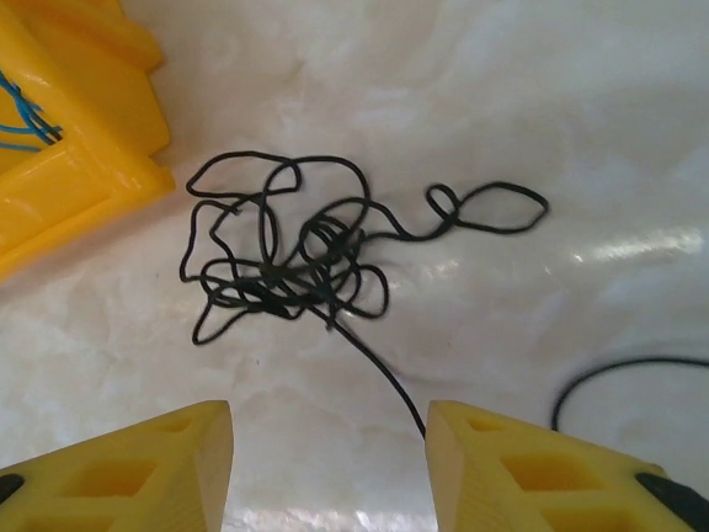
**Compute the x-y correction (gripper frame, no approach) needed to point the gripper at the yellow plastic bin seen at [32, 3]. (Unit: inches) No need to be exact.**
Left: 3 in and up: 3 in.

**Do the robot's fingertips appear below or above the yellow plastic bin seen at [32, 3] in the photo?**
Below.

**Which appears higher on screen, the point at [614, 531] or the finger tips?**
The finger tips.

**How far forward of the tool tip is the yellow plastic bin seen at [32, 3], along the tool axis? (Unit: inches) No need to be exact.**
2 in.

